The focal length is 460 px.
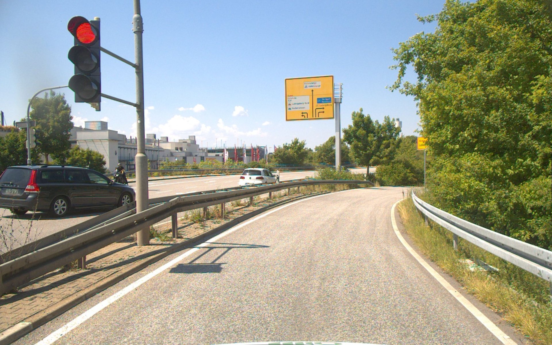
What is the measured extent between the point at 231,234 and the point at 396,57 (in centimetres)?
652

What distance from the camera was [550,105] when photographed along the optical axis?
809cm

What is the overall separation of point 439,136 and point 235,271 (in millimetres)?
8053

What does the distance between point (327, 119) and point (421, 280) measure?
32.8 m

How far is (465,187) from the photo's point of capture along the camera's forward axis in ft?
33.9

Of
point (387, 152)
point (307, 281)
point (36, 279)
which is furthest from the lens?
point (387, 152)

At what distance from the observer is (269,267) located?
7.33 meters

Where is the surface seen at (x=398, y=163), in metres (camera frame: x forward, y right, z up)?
(60.63, 15.48, 0.76)

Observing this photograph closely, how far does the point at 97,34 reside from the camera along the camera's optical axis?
665 cm

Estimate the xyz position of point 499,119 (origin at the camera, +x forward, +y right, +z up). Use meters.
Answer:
(10.93, 5.15, 1.13)

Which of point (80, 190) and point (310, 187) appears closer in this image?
point (80, 190)

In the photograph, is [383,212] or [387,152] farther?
[387,152]

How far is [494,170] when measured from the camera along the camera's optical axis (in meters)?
9.07

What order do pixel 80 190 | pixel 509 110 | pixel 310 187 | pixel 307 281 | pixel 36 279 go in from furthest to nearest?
pixel 310 187 → pixel 80 190 → pixel 509 110 → pixel 307 281 → pixel 36 279

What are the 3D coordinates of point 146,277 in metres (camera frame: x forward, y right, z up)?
(6.48, -1.87, -1.43)

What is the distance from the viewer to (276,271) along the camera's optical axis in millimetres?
7065

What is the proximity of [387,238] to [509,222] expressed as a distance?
112 inches

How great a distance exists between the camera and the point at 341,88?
130 ft

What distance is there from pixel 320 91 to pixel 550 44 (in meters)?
30.4

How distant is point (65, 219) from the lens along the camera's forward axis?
44.4ft

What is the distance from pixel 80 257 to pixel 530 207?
7.36 m

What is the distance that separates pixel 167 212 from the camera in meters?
8.91

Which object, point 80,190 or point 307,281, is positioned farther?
point 80,190
